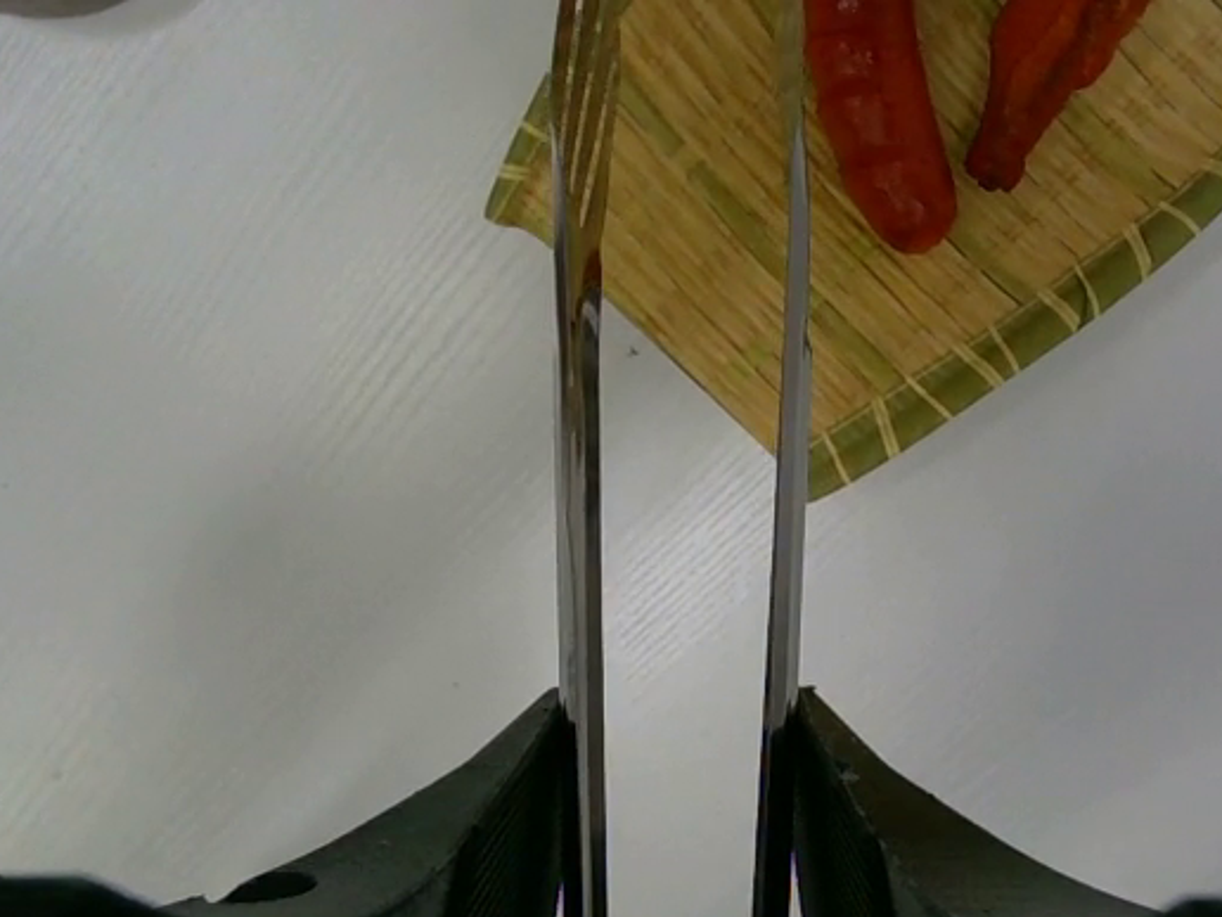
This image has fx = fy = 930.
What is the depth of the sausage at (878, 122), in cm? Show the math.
Actual size ≈ 2.7 cm
Opposite edges: (828, 134), (932, 111)
Size in pixels = √((932 − 828)² + (134 − 111)²) = 107 px
Depth = focal length × actual size ÷ size in pixels = 930 × 2.7 ÷ 107 = 23.5 cm
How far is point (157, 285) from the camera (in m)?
0.287
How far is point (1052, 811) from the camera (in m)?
0.357
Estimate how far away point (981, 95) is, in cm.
26.3
